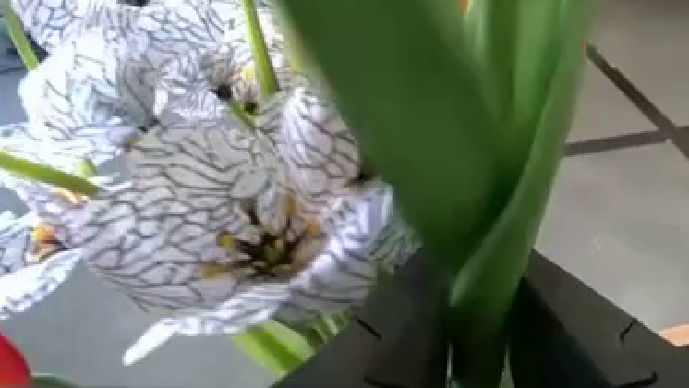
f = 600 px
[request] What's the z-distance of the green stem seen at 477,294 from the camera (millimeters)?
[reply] 87 mm
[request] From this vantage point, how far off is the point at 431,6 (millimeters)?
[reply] 70 mm
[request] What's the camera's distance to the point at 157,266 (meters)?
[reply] 0.134 m
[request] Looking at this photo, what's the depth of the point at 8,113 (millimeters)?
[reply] 2442 mm
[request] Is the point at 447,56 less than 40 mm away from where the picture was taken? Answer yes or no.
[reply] no
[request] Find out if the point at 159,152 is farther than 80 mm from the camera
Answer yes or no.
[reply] yes
